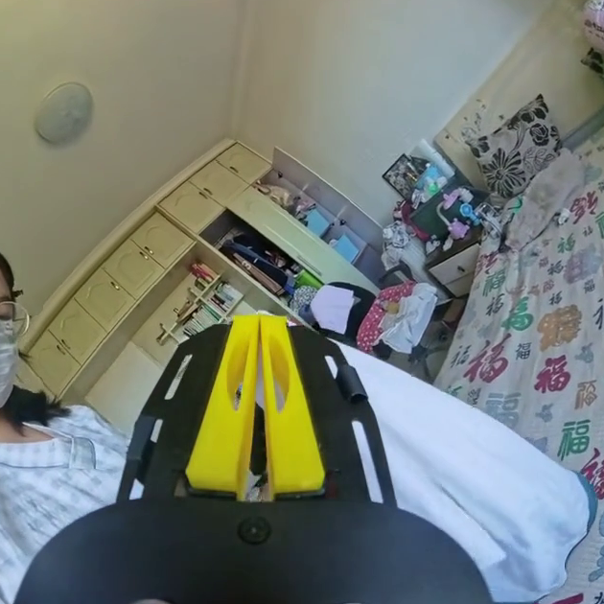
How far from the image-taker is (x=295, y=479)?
55mm

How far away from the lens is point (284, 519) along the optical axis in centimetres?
4.3

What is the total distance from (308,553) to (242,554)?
0.013m

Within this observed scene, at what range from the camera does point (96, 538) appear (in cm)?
3.0

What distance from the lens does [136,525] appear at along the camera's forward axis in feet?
0.116

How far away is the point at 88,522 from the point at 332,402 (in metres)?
0.071

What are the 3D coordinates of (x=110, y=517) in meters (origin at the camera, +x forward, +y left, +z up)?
(0.035, 0.038, -0.045)

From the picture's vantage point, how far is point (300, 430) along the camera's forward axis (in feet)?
0.219

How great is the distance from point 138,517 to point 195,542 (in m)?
0.013

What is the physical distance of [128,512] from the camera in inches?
1.46

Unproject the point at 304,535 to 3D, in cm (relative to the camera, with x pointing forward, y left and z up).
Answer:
(4.1, -0.2, -4.5)

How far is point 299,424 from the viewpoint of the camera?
0.069 m

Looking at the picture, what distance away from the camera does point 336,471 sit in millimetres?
58

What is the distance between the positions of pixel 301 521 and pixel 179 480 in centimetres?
3.1

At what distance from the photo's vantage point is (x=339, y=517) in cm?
4.4

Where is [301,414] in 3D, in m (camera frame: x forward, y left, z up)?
(0.071, 0.000, -0.031)

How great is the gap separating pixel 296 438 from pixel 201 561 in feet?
0.124
